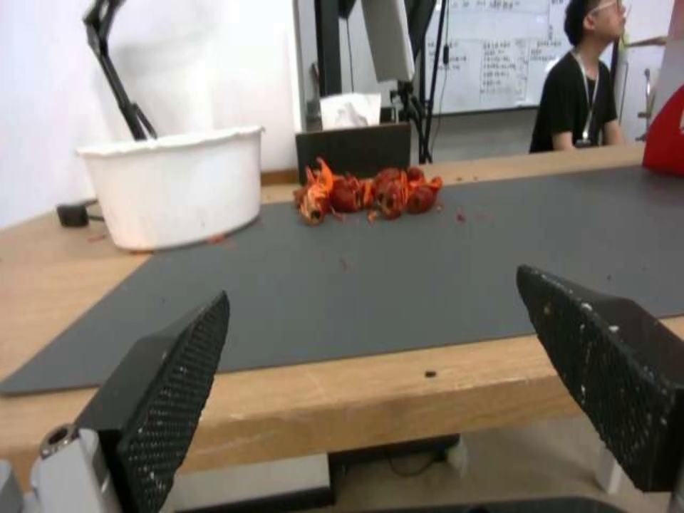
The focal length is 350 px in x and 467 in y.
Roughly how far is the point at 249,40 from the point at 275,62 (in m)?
0.064

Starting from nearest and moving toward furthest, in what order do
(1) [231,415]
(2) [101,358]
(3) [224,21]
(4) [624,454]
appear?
1. (4) [624,454]
2. (1) [231,415]
3. (2) [101,358]
4. (3) [224,21]

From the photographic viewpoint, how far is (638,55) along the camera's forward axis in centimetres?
255.6

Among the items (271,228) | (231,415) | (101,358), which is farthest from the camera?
(271,228)

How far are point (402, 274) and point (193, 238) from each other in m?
0.249

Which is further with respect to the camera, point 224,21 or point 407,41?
point 407,41

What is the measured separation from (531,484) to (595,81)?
59.84 inches

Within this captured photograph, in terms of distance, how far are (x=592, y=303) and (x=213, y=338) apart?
106 mm

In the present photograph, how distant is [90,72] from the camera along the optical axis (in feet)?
2.291

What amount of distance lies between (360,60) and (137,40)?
6.892ft

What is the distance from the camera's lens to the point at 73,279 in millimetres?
342

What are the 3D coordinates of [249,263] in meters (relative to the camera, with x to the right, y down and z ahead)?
(-0.091, 0.004, 0.341)

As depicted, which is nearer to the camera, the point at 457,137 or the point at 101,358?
the point at 101,358

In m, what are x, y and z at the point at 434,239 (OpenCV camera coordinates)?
(0.094, -0.015, 0.352)

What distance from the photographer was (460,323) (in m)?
0.216

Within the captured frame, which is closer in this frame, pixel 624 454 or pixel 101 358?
pixel 624 454

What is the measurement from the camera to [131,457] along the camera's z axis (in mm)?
67

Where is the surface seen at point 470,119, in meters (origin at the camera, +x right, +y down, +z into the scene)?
(1.037, -0.838, 2.775)

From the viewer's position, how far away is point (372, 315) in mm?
234

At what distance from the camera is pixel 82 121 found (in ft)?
2.349

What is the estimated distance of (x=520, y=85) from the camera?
2.555 m

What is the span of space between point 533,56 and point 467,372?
292.5 centimetres

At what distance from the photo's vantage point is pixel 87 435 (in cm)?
6.4
